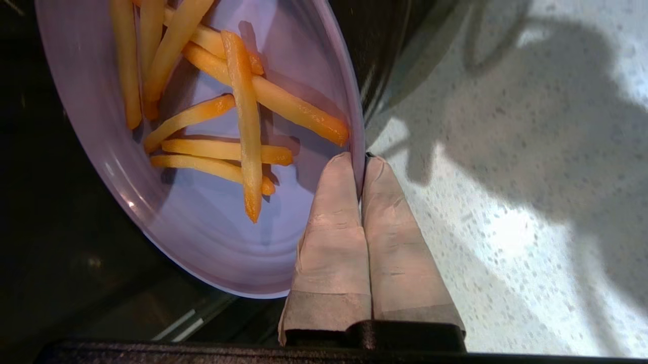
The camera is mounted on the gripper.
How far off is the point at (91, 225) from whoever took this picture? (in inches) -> Roughly 9.8 in.
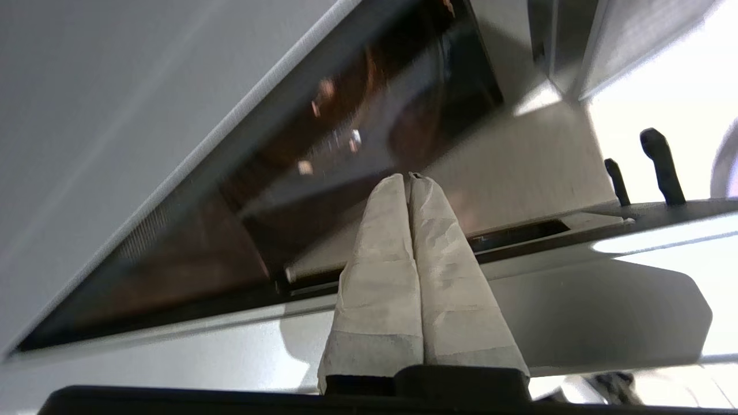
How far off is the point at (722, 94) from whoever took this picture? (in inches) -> Roughly 11.0 in.
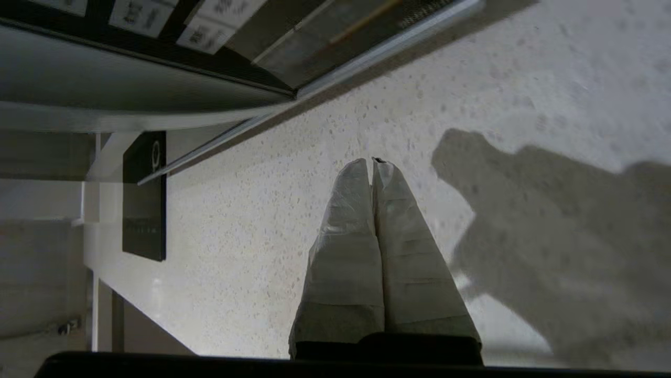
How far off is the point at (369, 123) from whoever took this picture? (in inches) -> Roughly 7.3 in.
